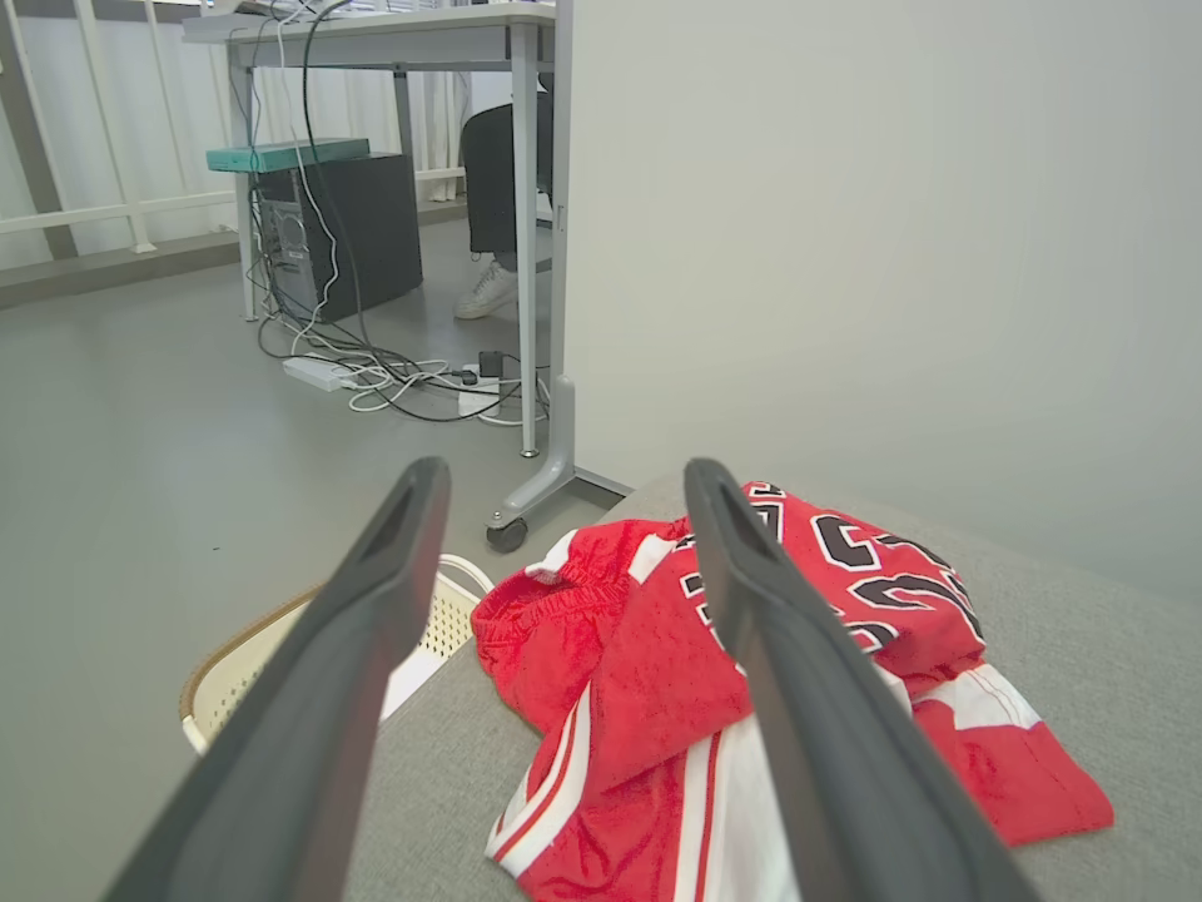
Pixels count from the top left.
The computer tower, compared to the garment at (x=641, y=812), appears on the left side in the image.
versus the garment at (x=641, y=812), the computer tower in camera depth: farther
